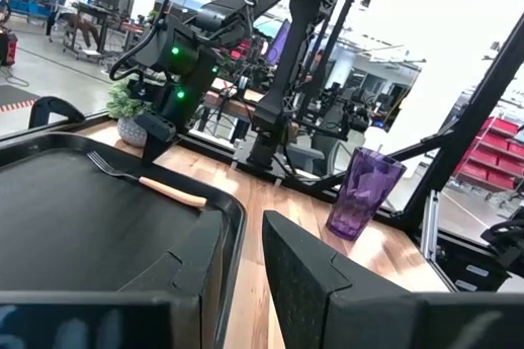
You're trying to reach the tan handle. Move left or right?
Left
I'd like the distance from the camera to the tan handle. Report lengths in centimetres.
50.3 cm
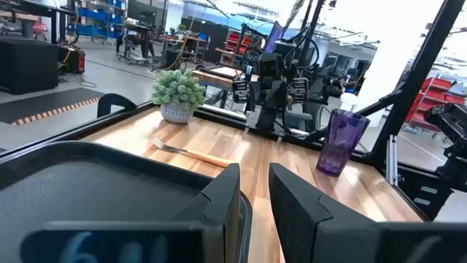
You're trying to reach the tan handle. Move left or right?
Left
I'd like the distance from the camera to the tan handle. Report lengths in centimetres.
50.7 cm
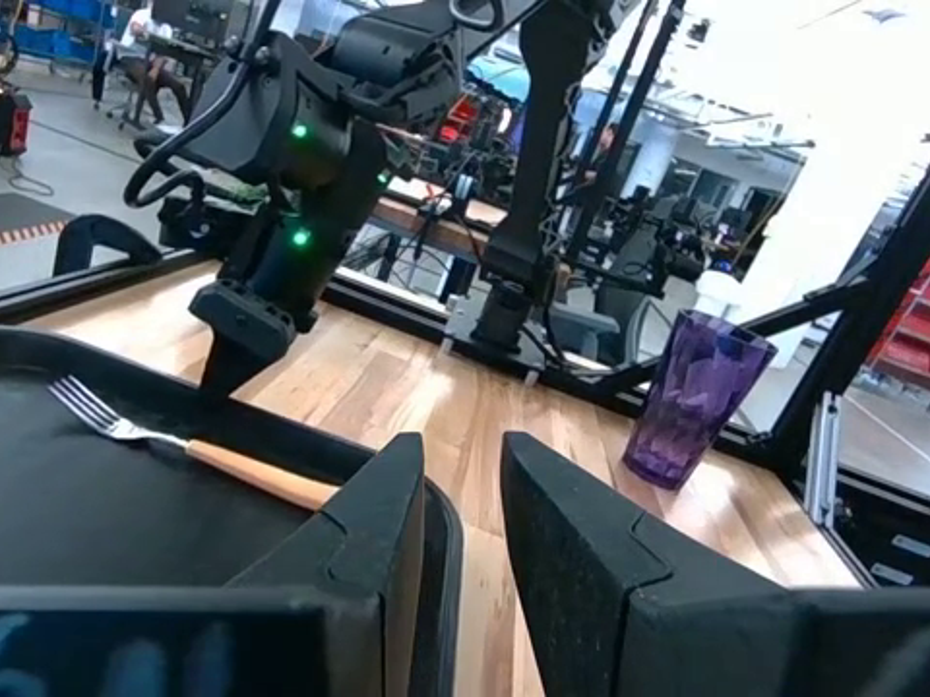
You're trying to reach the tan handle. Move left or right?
Left
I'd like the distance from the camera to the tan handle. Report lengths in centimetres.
38.8 cm
